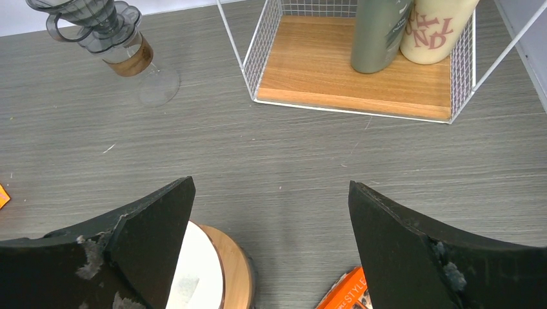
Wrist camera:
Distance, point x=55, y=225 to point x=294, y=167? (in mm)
They're about 388 mm apart.

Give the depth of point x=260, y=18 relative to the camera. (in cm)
I'd estimate 42.6 cm.

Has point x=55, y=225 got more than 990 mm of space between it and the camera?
No

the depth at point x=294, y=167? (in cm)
I'd say 41.0 cm.

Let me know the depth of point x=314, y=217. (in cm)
The depth is 37.7 cm.

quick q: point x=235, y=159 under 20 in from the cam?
Yes

